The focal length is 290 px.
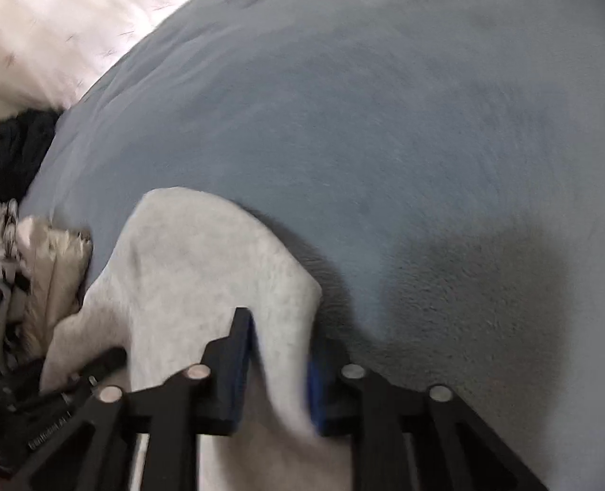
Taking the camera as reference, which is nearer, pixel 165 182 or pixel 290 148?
pixel 290 148

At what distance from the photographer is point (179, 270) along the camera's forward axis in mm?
139

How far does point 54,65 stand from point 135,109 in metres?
0.899

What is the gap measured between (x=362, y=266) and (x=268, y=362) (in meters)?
0.058

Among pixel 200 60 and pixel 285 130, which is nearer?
pixel 285 130

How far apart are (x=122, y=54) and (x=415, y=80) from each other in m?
1.037

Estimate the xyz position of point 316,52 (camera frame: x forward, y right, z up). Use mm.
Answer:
(184, 14, 144)

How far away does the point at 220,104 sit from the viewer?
21.4cm

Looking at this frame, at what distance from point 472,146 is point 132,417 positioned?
16.9 cm

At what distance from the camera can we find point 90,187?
11.82 inches

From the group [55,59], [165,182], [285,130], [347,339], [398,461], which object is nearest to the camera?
[398,461]

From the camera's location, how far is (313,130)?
6.35 inches

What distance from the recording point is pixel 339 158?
0.148m

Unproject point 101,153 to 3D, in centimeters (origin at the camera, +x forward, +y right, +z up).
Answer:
(32.0, -27.7, 12.9)

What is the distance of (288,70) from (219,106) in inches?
2.59

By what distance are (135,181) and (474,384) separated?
0.970 feet

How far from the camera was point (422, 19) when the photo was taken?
5.93 inches

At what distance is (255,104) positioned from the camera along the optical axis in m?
0.193

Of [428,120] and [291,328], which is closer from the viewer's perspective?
[291,328]

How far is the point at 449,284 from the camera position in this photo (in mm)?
108

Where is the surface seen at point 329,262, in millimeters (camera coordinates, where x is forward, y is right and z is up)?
(135, 13, -8)

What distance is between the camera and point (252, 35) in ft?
0.793

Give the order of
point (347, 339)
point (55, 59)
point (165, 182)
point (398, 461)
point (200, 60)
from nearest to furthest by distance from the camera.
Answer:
point (398, 461) → point (347, 339) → point (165, 182) → point (200, 60) → point (55, 59)
